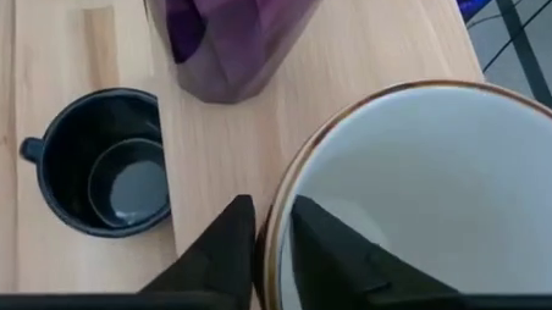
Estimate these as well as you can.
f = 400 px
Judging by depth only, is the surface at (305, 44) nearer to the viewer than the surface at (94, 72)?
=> yes
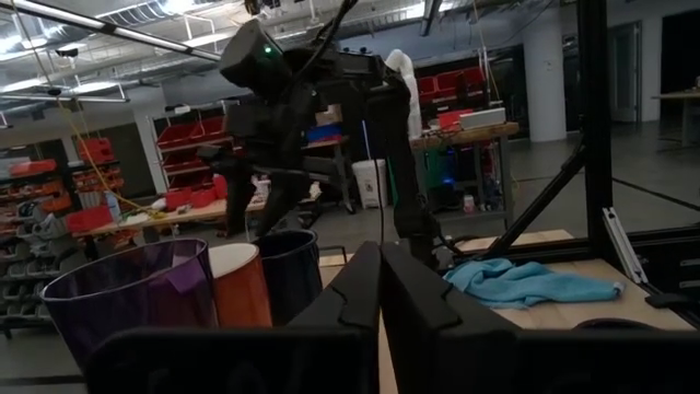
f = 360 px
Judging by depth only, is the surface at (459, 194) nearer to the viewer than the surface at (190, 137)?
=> yes
